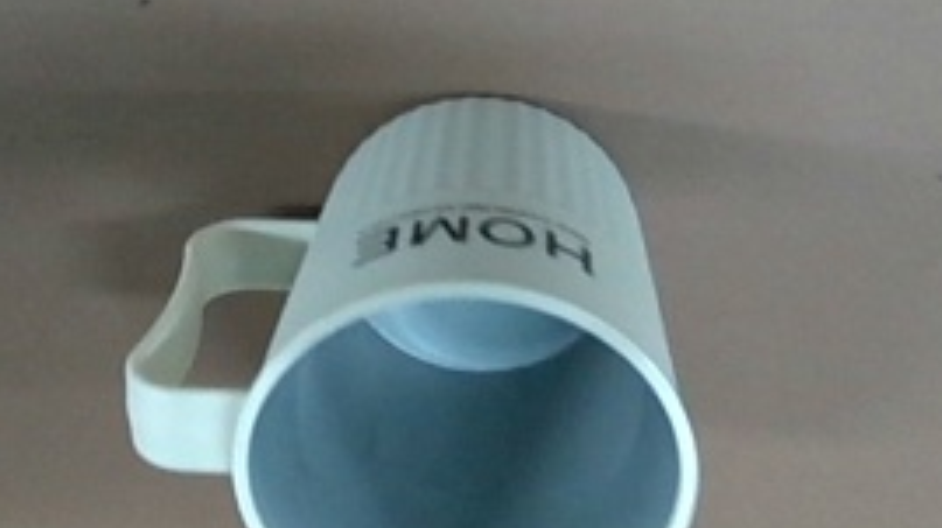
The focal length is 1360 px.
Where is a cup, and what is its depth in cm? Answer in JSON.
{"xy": [456, 445], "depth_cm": 31.5}
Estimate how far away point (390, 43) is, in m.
0.310
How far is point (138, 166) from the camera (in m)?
0.324
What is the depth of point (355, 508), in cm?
28.5
